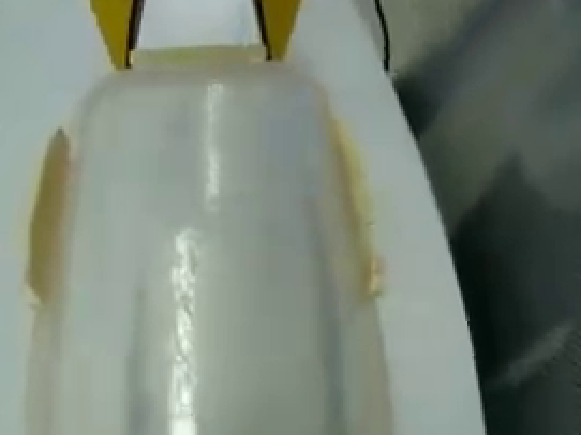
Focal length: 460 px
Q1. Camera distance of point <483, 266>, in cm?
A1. 30.2

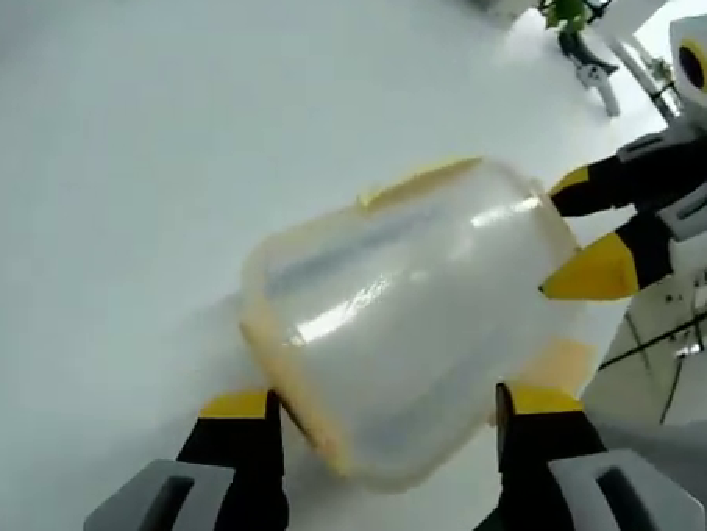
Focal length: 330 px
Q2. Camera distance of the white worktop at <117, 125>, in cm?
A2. 18.0

